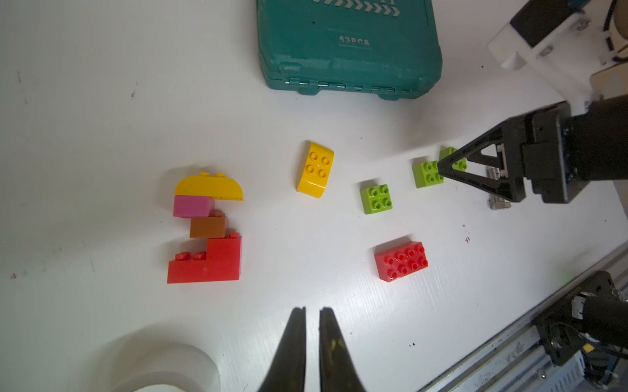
Q1. Need depth of the bench near (101, 119) from the camera.
A) 87 cm B) 23 cm C) 45 cm
A1. B

Q2. How far is the surface at (330, 64) located from the bench near (101, 119)?
A) 17 cm B) 25 cm
A2. B

Q3. The surface at (500, 130) vs the surface at (338, 208), which is nearer the lens?
A) the surface at (338, 208) B) the surface at (500, 130)
A3. B

